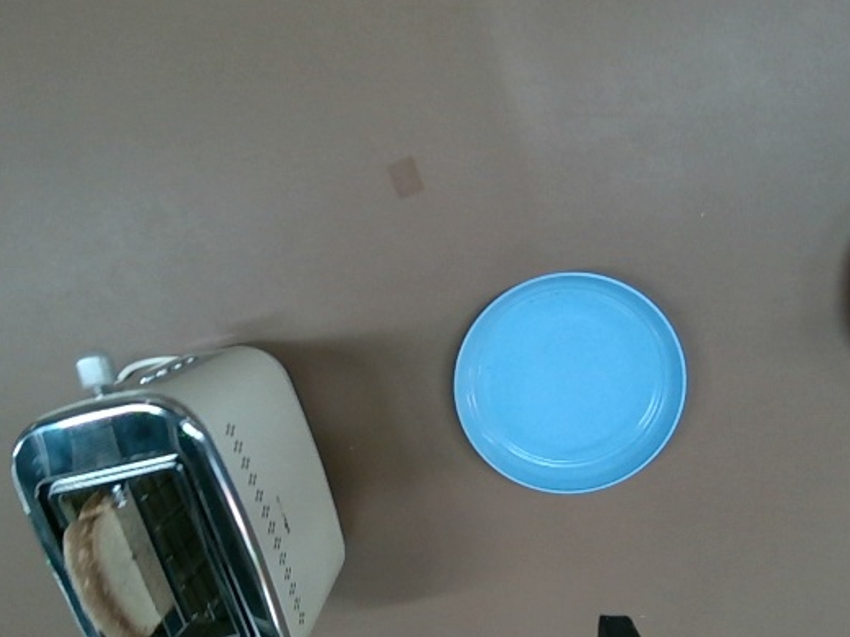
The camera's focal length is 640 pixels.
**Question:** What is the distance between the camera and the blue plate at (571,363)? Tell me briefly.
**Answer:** Relative to the camera, the blue plate at (571,363) sits at a depth of 560 millimetres.

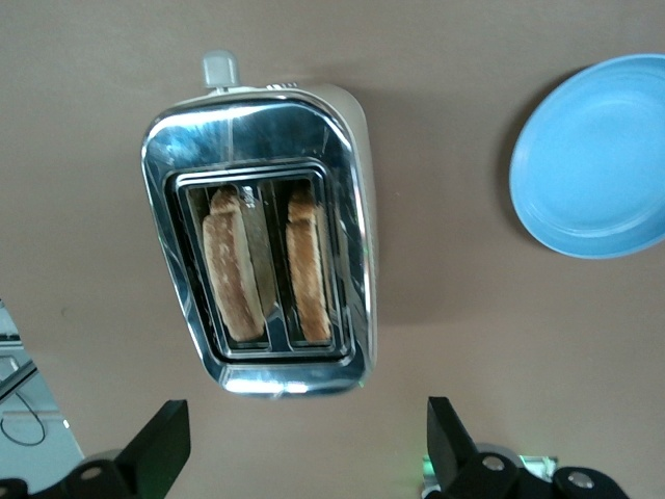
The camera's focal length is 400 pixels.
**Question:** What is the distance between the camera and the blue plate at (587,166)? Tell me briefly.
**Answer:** Relative to the camera, the blue plate at (587,166) sits at a depth of 411 millimetres.

